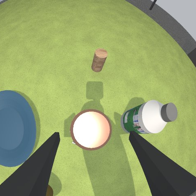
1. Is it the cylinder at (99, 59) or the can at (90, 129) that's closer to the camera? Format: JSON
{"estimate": "can"}
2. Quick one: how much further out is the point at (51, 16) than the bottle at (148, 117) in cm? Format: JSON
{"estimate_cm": 18.6}
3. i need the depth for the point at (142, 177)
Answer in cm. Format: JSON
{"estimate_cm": 23.9}
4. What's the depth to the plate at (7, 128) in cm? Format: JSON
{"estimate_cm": 20.6}
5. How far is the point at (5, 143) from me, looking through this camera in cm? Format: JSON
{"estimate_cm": 19.2}
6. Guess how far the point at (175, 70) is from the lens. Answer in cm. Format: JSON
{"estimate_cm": 39.1}
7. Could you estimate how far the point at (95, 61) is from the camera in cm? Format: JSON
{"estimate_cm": 26.3}
